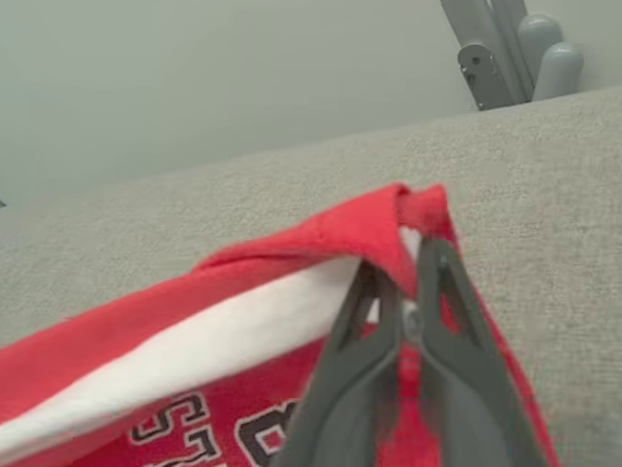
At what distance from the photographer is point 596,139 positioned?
0.230 m

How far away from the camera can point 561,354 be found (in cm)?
17.0

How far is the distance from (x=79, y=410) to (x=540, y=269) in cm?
14.0

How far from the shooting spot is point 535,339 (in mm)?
178

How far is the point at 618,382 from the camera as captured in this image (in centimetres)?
15.6

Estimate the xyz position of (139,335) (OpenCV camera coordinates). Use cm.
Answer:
(-3.6, 2.2, 13.8)

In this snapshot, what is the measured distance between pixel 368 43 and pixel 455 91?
0.339 feet

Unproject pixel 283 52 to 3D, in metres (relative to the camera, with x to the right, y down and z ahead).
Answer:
(-0.027, -0.198, 0.669)

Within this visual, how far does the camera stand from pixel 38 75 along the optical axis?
871 mm

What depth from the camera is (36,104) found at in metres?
0.925

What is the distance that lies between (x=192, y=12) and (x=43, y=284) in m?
0.411

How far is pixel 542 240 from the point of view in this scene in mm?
204

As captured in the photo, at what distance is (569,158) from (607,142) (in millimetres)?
16

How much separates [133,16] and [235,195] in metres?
0.471

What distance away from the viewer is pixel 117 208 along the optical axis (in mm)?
395

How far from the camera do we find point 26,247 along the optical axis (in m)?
0.421

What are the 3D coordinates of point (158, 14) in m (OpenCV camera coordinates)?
(-0.167, -0.245, 0.695)

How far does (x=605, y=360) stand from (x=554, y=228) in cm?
5.7
